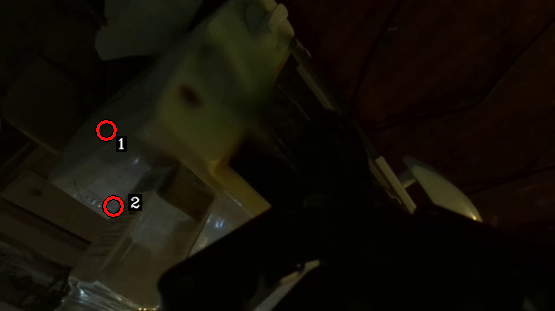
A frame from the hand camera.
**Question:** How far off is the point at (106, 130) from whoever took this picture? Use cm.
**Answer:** About 24.4 centimetres.

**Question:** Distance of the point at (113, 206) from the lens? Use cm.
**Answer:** Around 31.1 centimetres.

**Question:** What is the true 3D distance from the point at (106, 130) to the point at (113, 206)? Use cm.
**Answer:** roughly 10.1 centimetres

